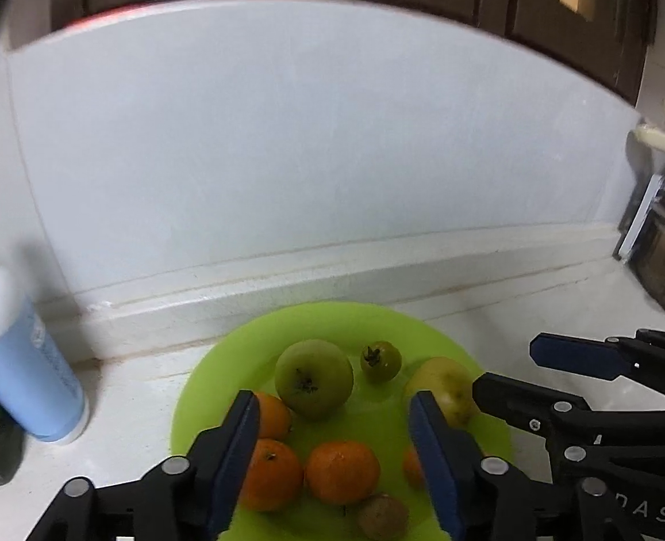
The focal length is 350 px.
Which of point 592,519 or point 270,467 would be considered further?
point 270,467

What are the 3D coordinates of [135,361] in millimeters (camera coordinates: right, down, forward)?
(-162, 70, 250)

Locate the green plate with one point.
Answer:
[224, 407]

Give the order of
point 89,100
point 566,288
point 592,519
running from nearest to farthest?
1. point 592,519
2. point 89,100
3. point 566,288

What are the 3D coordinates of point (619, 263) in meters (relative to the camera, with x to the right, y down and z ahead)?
(0.480, -0.028, 0.450)

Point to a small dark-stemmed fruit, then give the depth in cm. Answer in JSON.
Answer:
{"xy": [380, 361], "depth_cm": 23.4}

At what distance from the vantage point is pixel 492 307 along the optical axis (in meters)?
0.33

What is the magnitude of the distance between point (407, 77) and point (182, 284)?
0.732ft

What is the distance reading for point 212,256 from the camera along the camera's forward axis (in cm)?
25.1

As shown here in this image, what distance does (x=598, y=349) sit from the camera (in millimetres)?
135

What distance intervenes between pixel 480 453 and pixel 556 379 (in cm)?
24.7

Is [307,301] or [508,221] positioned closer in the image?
[307,301]

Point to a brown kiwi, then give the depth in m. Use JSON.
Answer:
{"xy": [382, 518], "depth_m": 0.146}

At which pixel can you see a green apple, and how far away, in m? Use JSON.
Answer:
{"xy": [314, 378], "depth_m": 0.200}

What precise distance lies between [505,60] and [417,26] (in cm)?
8.9

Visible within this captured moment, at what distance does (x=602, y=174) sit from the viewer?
35.5cm

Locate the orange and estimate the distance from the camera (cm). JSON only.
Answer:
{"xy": [342, 472], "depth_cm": 15.7}

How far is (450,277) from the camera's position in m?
0.34

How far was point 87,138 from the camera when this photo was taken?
167 mm

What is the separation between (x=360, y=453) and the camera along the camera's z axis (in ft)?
0.55

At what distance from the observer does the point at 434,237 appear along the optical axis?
317 millimetres

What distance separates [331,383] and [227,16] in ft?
0.74
